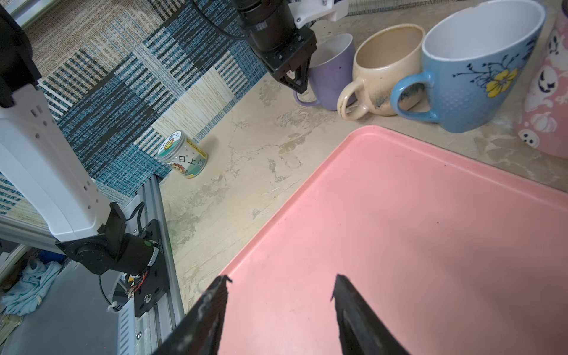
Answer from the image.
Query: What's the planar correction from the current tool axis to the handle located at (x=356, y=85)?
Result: 10.6 cm right; 6.7 cm up
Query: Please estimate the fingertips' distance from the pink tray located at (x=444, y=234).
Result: roughly 19.6 cm
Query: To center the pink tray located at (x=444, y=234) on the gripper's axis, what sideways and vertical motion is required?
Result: 16.6 cm right; 5.3 cm down
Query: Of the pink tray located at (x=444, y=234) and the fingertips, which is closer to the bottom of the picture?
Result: the fingertips
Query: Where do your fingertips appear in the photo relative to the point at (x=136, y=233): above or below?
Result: below
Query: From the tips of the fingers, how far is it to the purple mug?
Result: roughly 30.3 cm
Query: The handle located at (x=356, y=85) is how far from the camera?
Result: roughly 27.1 cm
